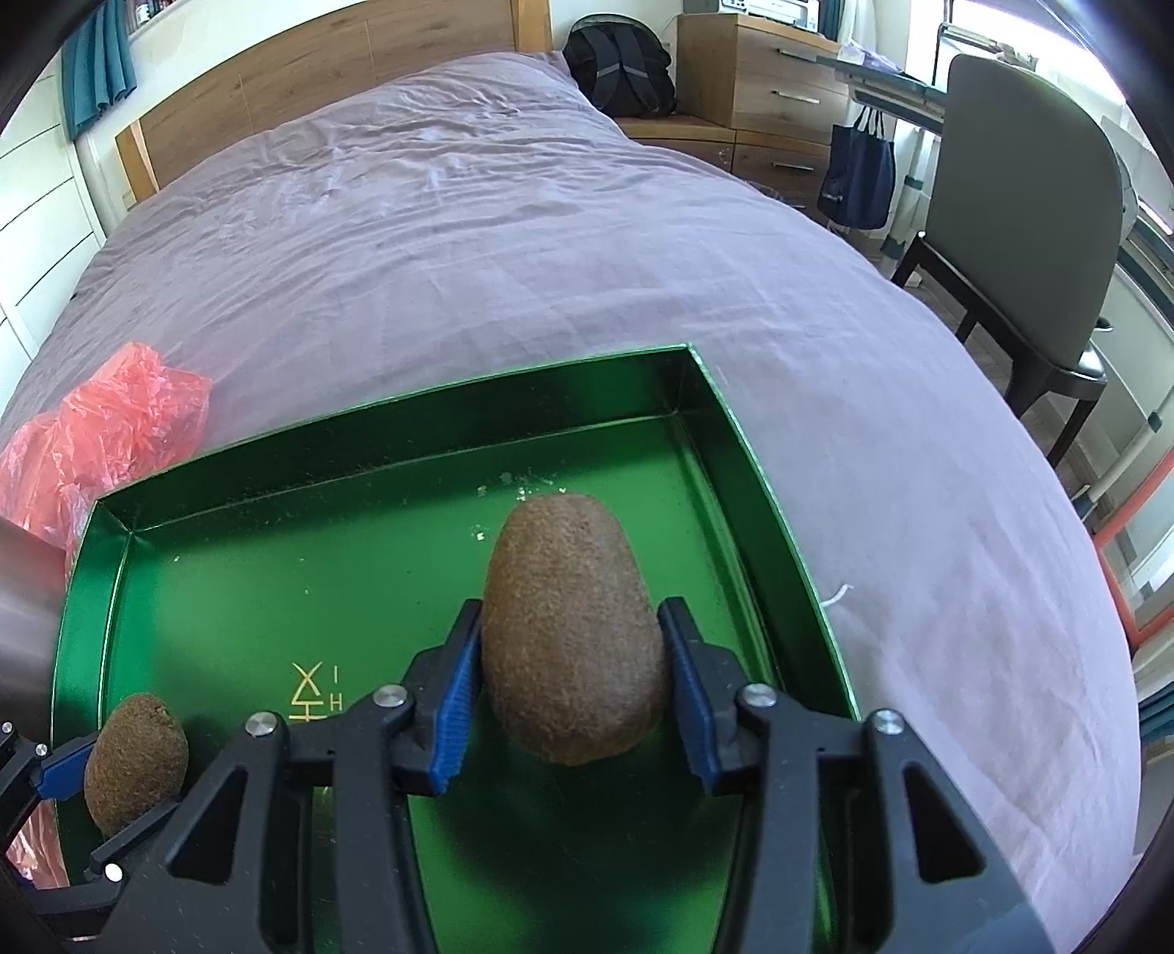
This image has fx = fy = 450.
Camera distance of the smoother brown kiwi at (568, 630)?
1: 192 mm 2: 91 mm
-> 2
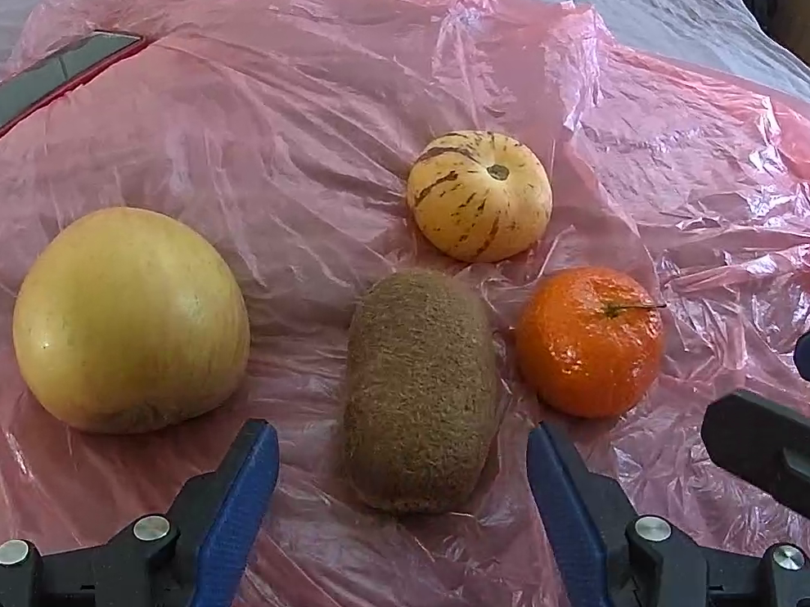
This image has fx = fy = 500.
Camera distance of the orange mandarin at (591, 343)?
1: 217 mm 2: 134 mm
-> 2
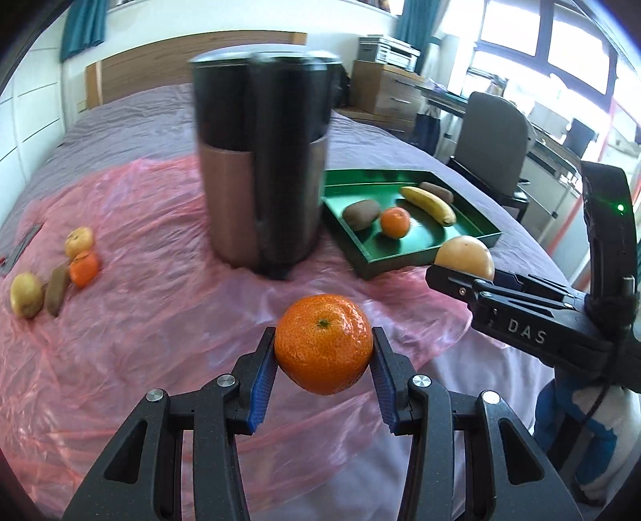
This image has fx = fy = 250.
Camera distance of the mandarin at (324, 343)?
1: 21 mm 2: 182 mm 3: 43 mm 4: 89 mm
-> 4
